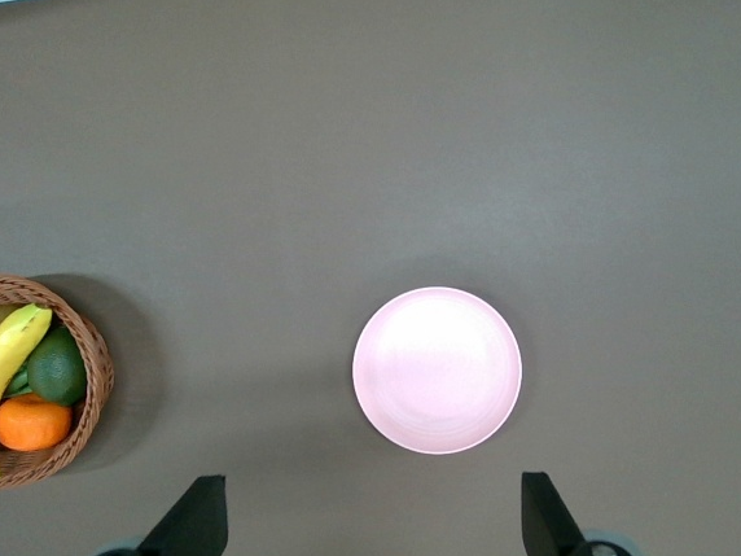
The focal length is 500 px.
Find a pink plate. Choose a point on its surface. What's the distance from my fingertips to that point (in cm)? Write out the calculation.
Where the fingertips would meet: pixel (374, 482), depth ≈ 16.4 cm
Pink plate: pixel (437, 363), depth ≈ 60.6 cm
Ahead = object depth − fingertip depth = 60.6 − 16.4 = 44.2 cm
Right of the fingertips ≈ 4.7 cm
Down from the fingertips ≈ 1.7 cm
Total distance = √(ahead² + right² + down²) = √(44.2² + 4.7² + 1.7²) = 44.5 cm
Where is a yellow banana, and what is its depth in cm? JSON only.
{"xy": [22, 329], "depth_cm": 54.1}
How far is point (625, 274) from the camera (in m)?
0.60
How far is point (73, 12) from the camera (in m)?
0.61
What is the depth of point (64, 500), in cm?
63.6
